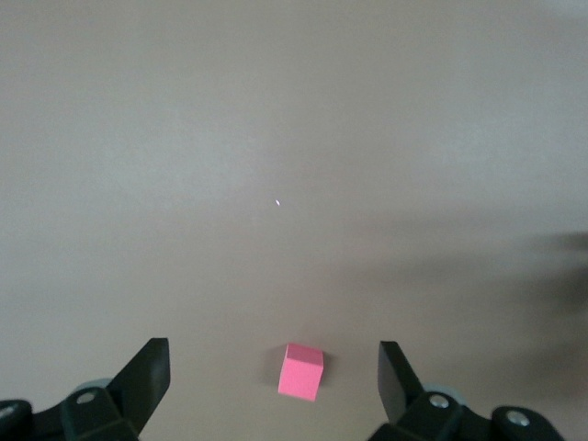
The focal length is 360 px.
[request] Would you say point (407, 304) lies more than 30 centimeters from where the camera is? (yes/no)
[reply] yes
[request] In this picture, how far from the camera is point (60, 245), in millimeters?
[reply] ~603 millimeters
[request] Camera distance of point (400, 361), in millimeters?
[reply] ~131 millimeters
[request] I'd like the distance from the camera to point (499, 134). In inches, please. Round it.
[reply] ~23 inches
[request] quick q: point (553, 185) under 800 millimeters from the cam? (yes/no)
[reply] yes
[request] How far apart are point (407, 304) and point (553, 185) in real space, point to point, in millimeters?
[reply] ~309 millimeters
